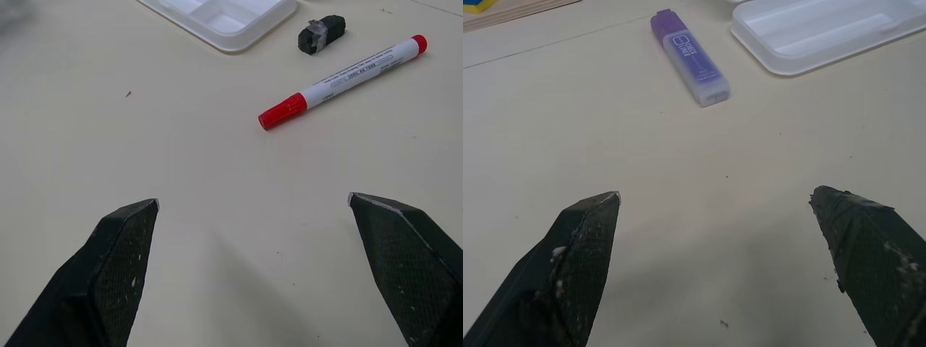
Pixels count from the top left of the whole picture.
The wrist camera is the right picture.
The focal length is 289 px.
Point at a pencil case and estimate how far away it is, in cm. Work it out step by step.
Location: (829, 33)
Edges: (736, 38), (899, 38)
Size in the image = 899 - 736 = 163 px
True size: about 13.2 cm
Depth = focal length * true size / size in the image = 289 * 13.2 / 163 = 23.4 cm
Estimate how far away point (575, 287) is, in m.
0.067
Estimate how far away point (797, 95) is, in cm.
20.7
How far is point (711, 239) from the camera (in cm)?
14.7
